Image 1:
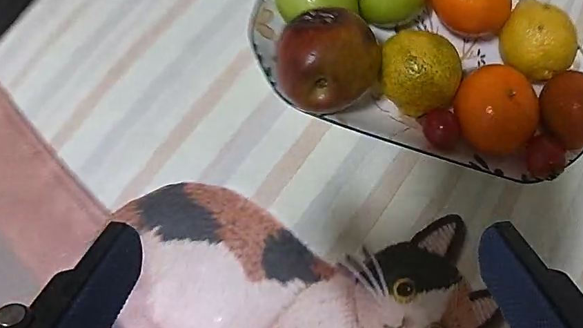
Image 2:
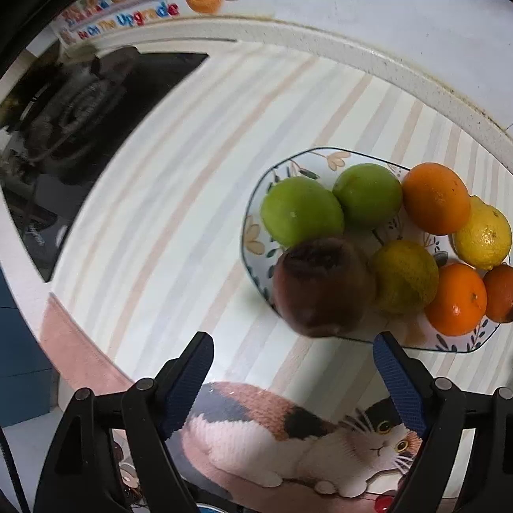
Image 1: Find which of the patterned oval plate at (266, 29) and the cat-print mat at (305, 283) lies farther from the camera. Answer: patterned oval plate
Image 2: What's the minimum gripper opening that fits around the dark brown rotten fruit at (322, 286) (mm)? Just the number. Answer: 62
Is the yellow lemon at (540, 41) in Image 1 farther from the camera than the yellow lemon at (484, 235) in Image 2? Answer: yes
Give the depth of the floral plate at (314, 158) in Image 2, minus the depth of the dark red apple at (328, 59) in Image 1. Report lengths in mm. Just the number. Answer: -45
